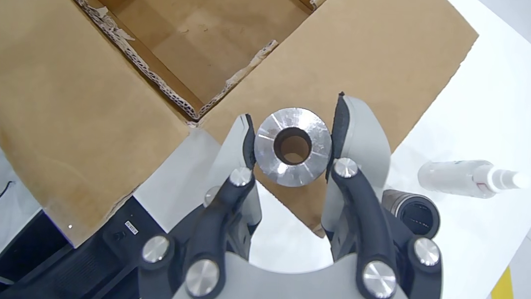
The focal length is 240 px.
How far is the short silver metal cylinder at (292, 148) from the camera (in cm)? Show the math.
Real span ≈ 3.7 cm
Edges: (292, 107), (292, 186)
Span in pixels = 186 − 107 = 79 px
Distance = focal length × real span / span in pixels = 240 × 3.7 / 79 = 11.2 cm
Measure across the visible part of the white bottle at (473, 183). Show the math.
Real span ≈ 3.7 cm
Edges: (473, 160), (473, 196)
Span in pixels = 196 − 160 = 36 px
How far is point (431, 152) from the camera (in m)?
0.328
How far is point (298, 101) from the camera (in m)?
0.178
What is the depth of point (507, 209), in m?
0.312
